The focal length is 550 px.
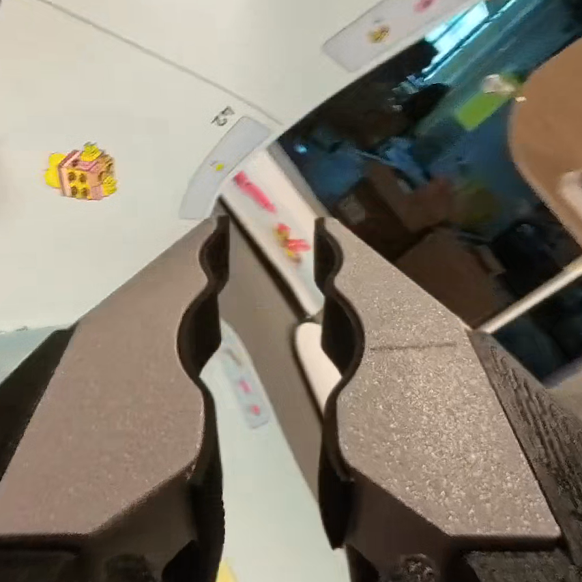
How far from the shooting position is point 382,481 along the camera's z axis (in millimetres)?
71

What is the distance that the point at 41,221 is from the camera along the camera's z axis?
16.1cm

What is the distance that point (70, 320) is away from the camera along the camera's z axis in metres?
0.186

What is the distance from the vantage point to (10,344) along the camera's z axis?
0.539 ft

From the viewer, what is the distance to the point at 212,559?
173 millimetres

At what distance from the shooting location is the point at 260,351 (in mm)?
275

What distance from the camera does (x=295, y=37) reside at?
0.168m
